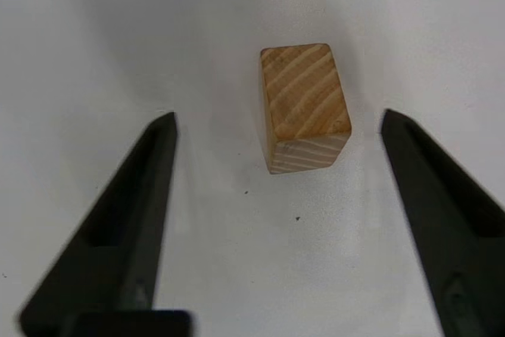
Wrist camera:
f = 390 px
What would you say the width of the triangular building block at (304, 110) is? around 3cm
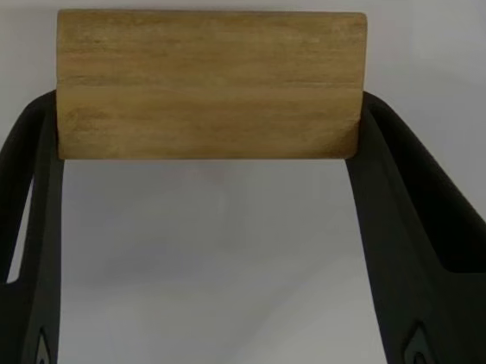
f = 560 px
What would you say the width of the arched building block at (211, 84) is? around 3cm
